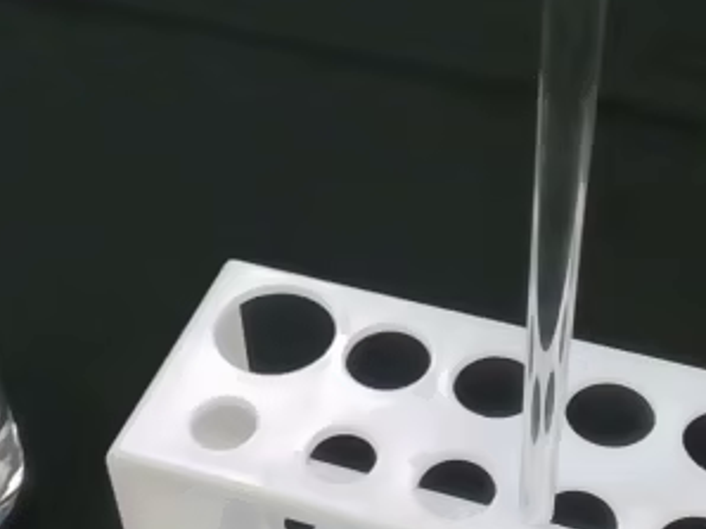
Input: Pixel (325, 447) from pixel (460, 112), distance? In centimeters, please. Tell me briefly.
Output: About 24.2 centimetres apart.
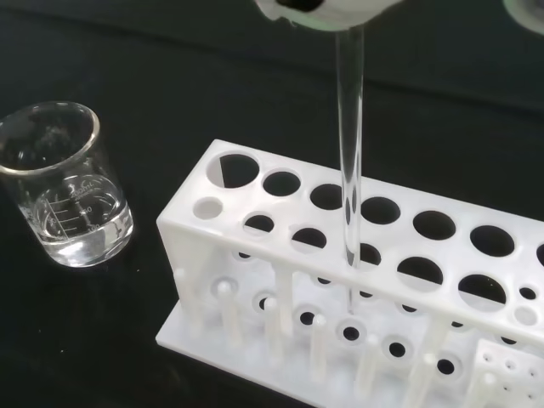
Input: Pixel (266, 64) from pixel (382, 325), distance? In centimeters, please. Tell me briefly.
Output: About 30.8 centimetres apart.
